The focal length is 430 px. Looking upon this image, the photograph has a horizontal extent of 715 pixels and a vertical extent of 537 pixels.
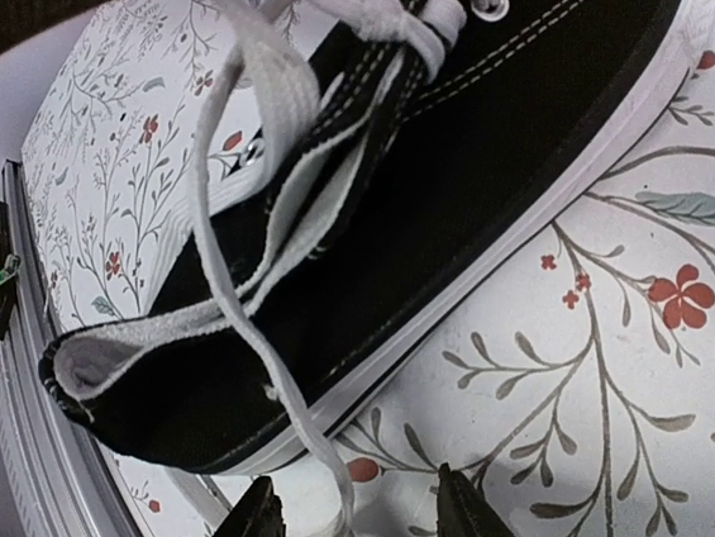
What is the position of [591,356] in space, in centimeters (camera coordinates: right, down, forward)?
(5.3, 2.0, 8.6)

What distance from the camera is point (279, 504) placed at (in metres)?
0.098

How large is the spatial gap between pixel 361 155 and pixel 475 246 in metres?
0.028

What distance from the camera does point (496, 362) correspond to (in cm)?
9.8

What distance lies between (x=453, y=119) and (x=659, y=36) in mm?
52

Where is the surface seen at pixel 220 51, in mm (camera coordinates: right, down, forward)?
(-69, -111, 194)

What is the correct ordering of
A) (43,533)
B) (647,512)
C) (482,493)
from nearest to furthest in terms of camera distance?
1. (647,512)
2. (482,493)
3. (43,533)

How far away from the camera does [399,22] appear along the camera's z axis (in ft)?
0.204

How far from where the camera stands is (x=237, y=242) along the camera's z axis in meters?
0.092

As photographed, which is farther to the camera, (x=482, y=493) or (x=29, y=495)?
(x=29, y=495)

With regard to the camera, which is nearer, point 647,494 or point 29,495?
point 647,494

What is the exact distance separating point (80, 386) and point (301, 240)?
0.060 metres

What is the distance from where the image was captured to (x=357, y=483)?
10.8 cm

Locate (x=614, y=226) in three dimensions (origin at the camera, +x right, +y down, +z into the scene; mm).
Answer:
(61, -10, 90)

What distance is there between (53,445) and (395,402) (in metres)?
0.234

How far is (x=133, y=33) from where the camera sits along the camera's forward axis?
280 mm

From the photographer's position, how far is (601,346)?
0.086 meters

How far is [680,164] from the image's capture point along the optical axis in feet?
0.272

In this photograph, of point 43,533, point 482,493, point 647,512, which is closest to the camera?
point 647,512

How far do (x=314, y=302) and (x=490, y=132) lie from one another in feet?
0.168

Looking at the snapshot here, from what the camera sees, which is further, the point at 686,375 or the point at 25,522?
the point at 25,522

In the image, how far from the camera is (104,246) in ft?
0.685

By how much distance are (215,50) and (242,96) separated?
0.052 metres
